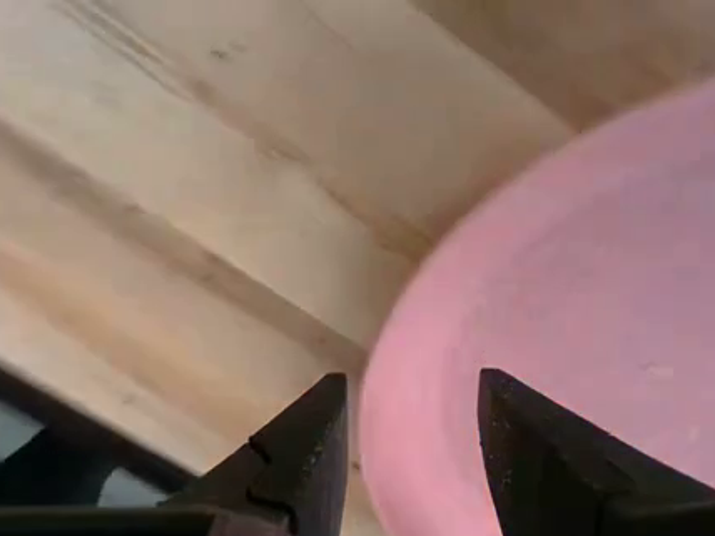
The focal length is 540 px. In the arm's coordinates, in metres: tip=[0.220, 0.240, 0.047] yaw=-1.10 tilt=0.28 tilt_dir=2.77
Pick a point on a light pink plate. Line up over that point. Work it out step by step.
Light pink plate: at (659, 278)
Where the gripper would land: (438, 279)
Error right in the picture ≈ 0.057 m
Error up in the picture ≈ 0.005 m
Picture right, in the arm's axes = (cos(yaw), sin(yaw)) = (cos(-1.10), sin(-1.10)) = (0.454, -0.891)
Picture up, in the arm's axes = (-sin(yaw), cos(yaw)) = (0.891, 0.454)
Move = error right * picture right + error up * picture up = 0.057 * (0.454, -0.891) + 0.005 * (0.891, 0.454) = (0.030, -0.049) m
New position = tip + move = (0.220, 0.240) + (0.030, -0.049) = (0.250, 0.191) m
Length of the move = sqrt(0.030^2 + (-0.049)^2) = 0.057 m
Lined up before the move (within 0.02 m)? 0.057 >= 0.02, so no
